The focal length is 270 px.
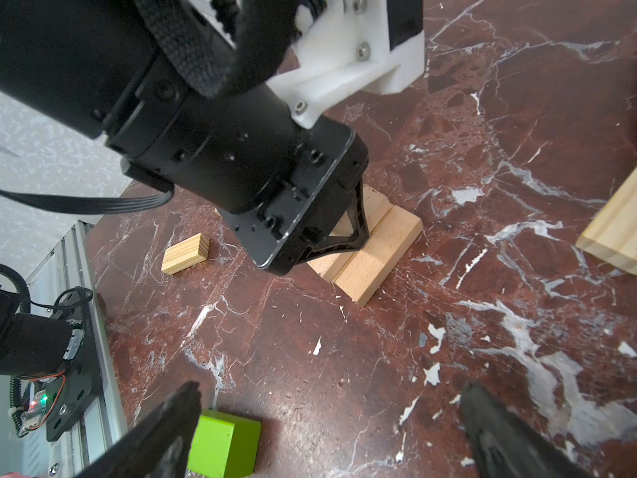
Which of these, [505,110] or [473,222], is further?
[505,110]

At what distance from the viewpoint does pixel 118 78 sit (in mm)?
78

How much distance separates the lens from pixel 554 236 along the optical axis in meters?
0.164

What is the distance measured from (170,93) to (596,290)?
0.219 metres

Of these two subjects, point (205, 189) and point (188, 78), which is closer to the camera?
point (188, 78)

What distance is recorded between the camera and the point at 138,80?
8.0cm

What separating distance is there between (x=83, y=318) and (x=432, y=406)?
1.456 ft

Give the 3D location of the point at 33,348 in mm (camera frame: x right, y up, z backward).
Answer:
(-319, -115, -312)

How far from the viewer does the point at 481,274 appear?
175 mm

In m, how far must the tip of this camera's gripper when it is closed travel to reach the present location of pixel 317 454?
0.116

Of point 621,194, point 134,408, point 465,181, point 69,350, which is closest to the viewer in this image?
point 621,194

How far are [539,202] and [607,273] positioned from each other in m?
0.054

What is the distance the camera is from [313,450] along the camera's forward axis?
17.8 cm

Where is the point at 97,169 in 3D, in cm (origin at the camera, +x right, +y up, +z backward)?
(-44.8, 13.4, -56.6)

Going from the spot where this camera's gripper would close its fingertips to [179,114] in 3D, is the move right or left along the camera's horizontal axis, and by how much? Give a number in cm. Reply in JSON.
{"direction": "left", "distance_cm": 4.6}

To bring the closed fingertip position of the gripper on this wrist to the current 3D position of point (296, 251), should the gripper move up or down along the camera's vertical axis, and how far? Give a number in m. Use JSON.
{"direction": "up", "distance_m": 0.046}

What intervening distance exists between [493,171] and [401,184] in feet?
0.229

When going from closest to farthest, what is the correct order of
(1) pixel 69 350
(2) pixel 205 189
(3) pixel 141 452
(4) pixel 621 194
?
(3) pixel 141 452, (2) pixel 205 189, (4) pixel 621 194, (1) pixel 69 350

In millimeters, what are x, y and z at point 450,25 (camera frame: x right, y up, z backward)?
(147, 222, -296)

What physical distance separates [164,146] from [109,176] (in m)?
0.631

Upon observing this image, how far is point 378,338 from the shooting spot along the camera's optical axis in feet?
0.620

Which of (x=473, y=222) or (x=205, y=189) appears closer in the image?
(x=205, y=189)

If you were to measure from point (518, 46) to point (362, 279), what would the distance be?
248 millimetres

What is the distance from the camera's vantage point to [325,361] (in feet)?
0.658

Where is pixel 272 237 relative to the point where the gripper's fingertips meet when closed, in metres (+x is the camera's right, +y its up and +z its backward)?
(-0.021, 0.051, -0.019)

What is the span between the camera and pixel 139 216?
455mm

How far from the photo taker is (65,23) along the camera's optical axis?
0.068 m
